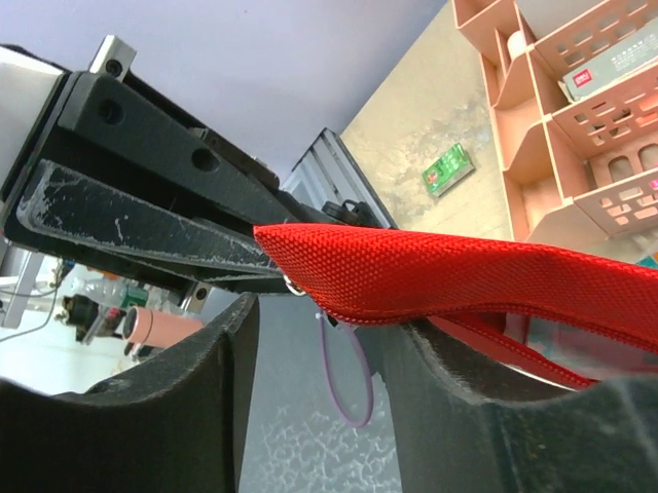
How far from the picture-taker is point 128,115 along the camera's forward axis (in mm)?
142

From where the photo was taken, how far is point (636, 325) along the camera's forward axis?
4.65 inches

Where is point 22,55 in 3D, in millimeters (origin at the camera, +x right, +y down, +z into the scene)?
(-100, -62, 144)

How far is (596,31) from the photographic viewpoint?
1.259ft

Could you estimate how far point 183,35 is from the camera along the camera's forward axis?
0.592 m

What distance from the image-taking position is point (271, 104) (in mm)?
698

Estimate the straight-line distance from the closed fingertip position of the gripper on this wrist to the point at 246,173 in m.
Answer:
0.077

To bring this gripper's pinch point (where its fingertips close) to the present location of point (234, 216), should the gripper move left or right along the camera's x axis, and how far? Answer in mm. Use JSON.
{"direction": "left", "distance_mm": 30}

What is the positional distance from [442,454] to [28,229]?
139 millimetres

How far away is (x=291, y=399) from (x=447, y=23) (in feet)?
1.869

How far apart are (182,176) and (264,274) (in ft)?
0.148

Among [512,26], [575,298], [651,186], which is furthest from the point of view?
[512,26]

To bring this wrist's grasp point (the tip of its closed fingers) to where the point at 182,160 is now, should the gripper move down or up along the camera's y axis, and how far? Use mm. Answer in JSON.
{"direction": "up", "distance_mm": 47}

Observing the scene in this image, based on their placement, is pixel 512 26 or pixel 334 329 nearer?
pixel 512 26

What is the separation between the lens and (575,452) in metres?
0.041

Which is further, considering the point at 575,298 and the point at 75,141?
the point at 75,141

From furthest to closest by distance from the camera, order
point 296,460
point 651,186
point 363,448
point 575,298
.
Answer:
1. point 296,460
2. point 363,448
3. point 651,186
4. point 575,298

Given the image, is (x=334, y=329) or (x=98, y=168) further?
(x=334, y=329)

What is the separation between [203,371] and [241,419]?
0.040 metres

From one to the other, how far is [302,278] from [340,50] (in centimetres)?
63.6

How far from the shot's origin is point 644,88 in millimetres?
339

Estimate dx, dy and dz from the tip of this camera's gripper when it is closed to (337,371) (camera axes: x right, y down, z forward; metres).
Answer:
(0.014, 0.143, 0.423)

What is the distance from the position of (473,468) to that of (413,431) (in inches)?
1.42

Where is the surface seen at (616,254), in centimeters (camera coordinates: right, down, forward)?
(24.5, 0.7, 38.0)

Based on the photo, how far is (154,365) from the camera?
3.39 inches

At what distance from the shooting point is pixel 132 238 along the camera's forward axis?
14.6cm

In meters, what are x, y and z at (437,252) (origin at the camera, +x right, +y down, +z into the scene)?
(0.026, 0.001, 0.108)
